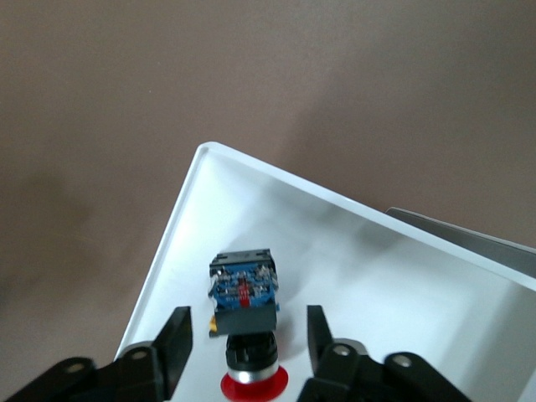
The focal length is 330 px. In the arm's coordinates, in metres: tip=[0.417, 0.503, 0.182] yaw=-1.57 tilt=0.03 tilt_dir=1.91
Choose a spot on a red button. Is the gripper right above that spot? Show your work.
Red button: pixel (244, 303)
Going straight down, the gripper lands at: (249, 313)
Gap right in the picture ≈ -0.003 m
Gap up in the picture ≈ 0.005 m
Picture right, in the arm's axes = (cos(yaw), sin(yaw)) = (cos(-1.57), sin(-1.57)) = (0.001, -1.000)
Picture up, in the arm's axes = (-sin(yaw), cos(yaw)) = (1.000, 0.001)
Move = gap right × picture right + gap up × picture up = -0.003 × (0.001, -1.000) + 0.005 × (1.000, 0.001) = (0.005, 0.003) m
Goal = tip + move = (0.417, 0.503) + (0.005, 0.003) = (0.422, 0.506) m
Distance to move = √(0.005² + 0.003²) = 0.006 m
Lined up (within 0.02 m)? 0.006 < 0.02, so yes
